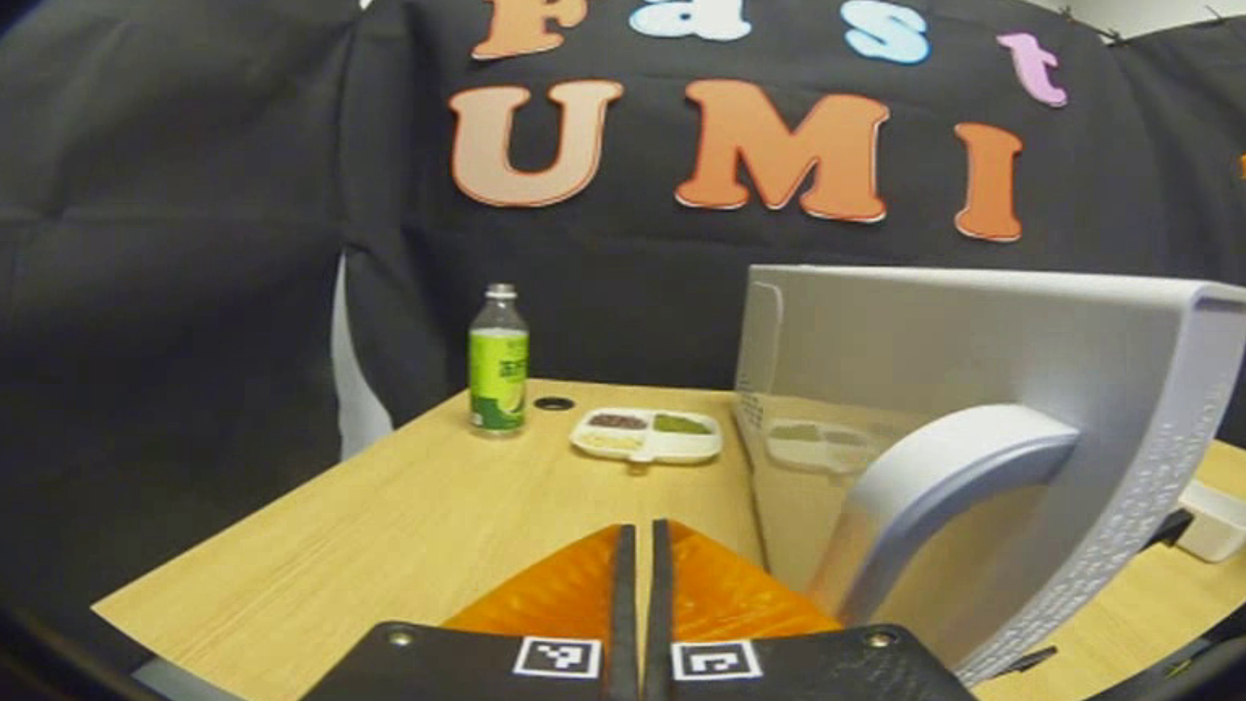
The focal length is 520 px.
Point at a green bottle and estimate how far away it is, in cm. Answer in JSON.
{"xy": [498, 363], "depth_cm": 52.7}
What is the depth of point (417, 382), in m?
1.031
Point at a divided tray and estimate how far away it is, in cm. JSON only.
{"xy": [647, 434], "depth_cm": 59.5}
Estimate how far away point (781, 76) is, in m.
0.827
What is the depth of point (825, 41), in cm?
80.7
